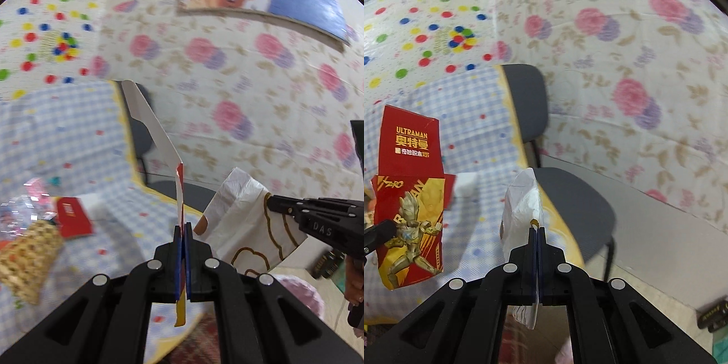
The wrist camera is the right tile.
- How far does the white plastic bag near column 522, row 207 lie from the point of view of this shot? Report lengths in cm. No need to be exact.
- 14 centimetres
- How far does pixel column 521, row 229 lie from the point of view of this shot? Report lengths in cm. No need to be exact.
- 14 centimetres
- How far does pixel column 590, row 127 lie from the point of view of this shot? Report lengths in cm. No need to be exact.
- 54 centimetres
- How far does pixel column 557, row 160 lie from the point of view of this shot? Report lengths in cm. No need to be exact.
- 71 centimetres
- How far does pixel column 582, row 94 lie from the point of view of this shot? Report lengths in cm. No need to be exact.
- 50 centimetres
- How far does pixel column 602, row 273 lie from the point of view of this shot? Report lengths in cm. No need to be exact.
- 66 centimetres
